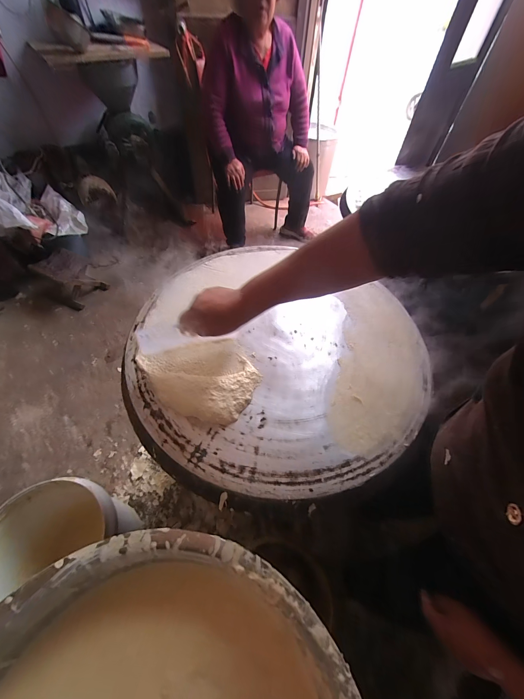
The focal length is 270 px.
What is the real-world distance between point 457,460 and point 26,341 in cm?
182.2

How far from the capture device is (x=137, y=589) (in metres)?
0.427

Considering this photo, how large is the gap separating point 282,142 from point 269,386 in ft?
5.742

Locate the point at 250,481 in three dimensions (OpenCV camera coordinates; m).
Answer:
(-0.018, 0.204, 0.421)

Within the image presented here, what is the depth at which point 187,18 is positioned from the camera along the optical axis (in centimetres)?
157.2

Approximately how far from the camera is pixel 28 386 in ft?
4.135

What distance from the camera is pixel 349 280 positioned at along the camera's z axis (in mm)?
353

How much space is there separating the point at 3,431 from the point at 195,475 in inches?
47.79

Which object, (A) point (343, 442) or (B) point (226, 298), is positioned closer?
(B) point (226, 298)

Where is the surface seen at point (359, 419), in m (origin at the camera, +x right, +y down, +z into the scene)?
(0.172, 0.123, 0.479)

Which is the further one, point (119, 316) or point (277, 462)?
point (119, 316)

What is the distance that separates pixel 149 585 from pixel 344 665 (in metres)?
0.299

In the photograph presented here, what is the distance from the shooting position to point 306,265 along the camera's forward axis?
0.346 metres

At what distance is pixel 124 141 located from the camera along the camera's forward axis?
5.188ft

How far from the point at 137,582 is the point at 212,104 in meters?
1.859

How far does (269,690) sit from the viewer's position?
374 millimetres

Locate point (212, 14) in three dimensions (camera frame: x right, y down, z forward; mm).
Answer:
(-274, -1838, 1494)

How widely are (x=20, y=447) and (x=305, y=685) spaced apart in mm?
1271

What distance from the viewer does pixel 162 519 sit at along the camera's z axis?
974 millimetres

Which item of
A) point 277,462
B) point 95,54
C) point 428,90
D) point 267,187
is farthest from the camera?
point 267,187

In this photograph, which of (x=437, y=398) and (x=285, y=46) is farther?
(x=285, y=46)

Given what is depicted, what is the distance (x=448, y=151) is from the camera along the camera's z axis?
4.261ft

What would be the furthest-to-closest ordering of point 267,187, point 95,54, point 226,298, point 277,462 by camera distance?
point 267,187 → point 95,54 → point 277,462 → point 226,298
